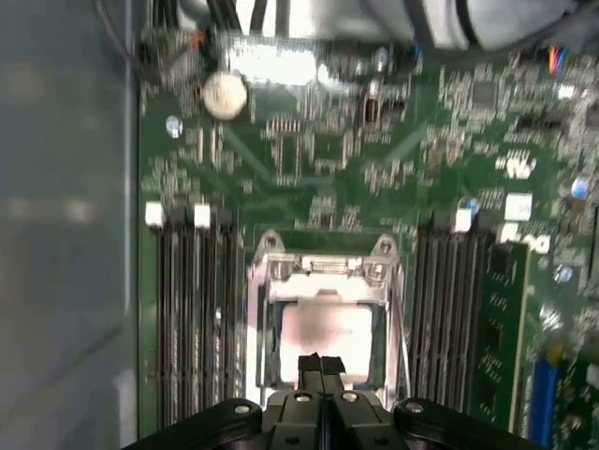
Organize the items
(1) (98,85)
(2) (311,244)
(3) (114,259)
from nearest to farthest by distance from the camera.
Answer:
(1) (98,85), (3) (114,259), (2) (311,244)

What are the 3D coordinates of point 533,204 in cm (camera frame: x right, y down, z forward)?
(11.9, -1.3, 18.6)

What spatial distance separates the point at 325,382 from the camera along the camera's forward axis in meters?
0.134

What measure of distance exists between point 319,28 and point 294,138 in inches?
2.37

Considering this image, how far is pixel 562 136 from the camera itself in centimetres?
18.3

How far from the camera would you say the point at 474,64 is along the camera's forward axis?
0.177 metres

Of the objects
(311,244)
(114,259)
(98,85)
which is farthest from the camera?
(311,244)

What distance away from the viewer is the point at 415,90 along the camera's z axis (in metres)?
0.178

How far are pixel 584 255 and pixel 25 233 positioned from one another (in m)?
0.241

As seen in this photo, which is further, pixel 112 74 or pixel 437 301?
pixel 437 301

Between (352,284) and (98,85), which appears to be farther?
(352,284)

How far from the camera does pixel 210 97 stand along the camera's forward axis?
0.552 ft

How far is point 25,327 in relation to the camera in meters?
0.104

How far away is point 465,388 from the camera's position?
19.0 centimetres

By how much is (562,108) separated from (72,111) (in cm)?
21.7

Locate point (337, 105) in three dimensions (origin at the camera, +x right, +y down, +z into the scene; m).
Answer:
(0.018, -0.059, 0.177)

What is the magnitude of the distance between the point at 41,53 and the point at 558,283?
239mm

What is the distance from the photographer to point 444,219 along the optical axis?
0.553ft

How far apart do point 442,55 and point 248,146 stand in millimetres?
101

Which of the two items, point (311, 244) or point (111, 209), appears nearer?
point (111, 209)

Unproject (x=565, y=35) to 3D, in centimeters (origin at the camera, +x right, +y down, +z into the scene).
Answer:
(13.9, -10.1, 19.1)

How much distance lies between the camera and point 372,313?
0.590ft

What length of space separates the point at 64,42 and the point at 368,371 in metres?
0.181
